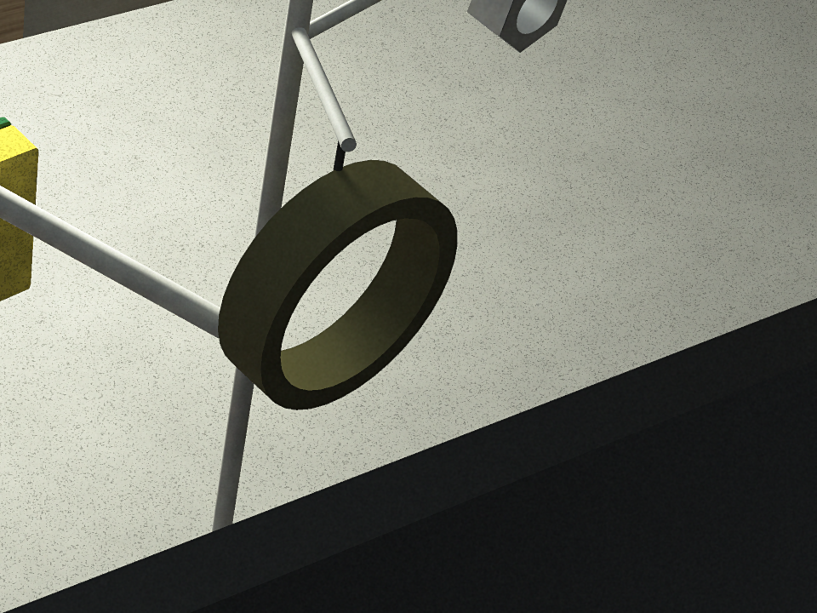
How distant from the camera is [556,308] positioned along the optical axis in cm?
142.7

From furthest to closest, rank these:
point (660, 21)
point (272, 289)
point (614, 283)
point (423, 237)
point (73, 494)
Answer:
point (660, 21), point (614, 283), point (73, 494), point (423, 237), point (272, 289)

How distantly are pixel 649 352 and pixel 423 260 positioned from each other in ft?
1.88

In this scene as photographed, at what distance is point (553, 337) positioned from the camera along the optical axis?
1.41 meters

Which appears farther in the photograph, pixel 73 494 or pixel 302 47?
pixel 73 494

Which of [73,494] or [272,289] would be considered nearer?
[272,289]

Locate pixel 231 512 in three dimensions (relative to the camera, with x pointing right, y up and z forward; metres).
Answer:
(-0.081, -0.094, 1.054)

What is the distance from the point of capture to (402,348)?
2.859 ft

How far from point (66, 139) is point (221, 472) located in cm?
49.1

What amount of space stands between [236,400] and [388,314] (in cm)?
15.5

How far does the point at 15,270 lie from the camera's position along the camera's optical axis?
1055 mm

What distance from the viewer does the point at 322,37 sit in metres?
1.59

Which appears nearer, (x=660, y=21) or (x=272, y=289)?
(x=272, y=289)

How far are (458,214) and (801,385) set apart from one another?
822mm

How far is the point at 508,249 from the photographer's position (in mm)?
1461

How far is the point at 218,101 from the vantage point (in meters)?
1.52

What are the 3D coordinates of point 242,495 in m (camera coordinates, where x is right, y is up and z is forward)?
(-0.092, -0.105, 1.275)

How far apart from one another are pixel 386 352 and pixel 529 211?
2.090ft

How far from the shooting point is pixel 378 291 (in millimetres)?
873

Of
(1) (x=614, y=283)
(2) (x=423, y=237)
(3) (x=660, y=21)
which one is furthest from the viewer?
(3) (x=660, y=21)

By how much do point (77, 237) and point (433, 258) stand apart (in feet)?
0.64

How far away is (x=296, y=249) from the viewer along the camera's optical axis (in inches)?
31.23

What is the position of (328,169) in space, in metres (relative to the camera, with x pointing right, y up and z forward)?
(-0.051, 0.088, 1.491)
